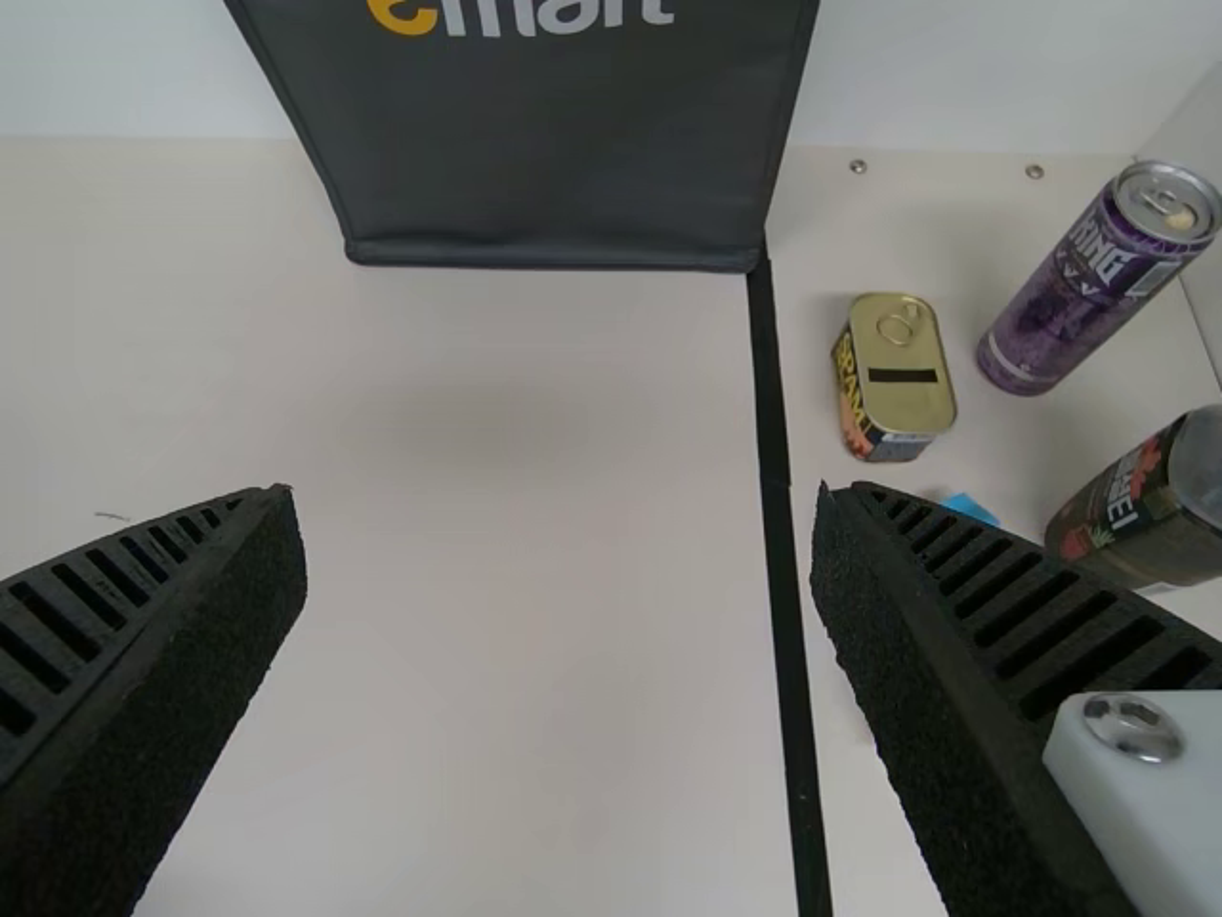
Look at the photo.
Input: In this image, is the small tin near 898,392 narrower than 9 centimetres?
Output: yep
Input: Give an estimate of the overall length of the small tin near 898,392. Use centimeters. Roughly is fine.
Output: 11 centimetres
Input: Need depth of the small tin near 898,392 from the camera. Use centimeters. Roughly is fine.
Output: 45 centimetres
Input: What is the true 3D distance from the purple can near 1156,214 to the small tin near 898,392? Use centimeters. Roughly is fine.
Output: 15 centimetres
